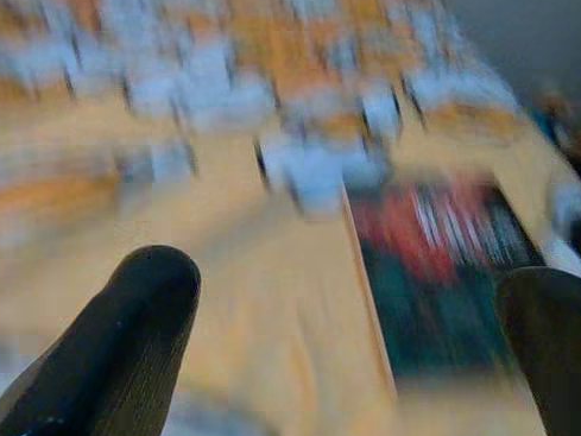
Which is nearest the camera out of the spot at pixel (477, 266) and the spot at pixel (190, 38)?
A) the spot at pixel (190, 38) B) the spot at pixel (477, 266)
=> B) the spot at pixel (477, 266)
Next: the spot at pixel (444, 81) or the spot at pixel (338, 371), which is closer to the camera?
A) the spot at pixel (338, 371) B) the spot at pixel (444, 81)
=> A) the spot at pixel (338, 371)
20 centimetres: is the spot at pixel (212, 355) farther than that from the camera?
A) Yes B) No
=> A) Yes
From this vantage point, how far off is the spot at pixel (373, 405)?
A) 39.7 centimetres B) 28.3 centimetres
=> B) 28.3 centimetres
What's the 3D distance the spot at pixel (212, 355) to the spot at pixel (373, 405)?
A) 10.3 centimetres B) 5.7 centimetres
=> A) 10.3 centimetres
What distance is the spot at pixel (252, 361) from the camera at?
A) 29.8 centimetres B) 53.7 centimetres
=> A) 29.8 centimetres
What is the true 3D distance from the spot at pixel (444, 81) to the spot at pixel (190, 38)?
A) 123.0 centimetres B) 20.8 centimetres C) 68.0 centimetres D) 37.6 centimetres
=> D) 37.6 centimetres
